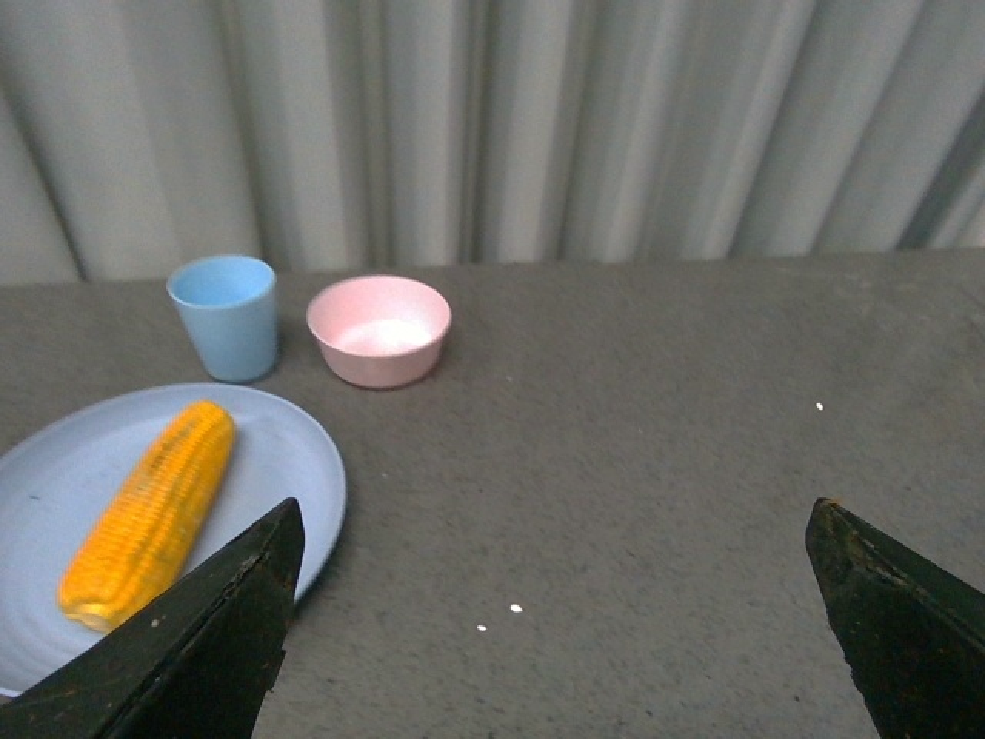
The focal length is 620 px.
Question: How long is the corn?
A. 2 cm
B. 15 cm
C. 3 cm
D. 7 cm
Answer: B

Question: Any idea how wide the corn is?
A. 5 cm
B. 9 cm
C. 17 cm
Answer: A

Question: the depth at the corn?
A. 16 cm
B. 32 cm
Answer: B

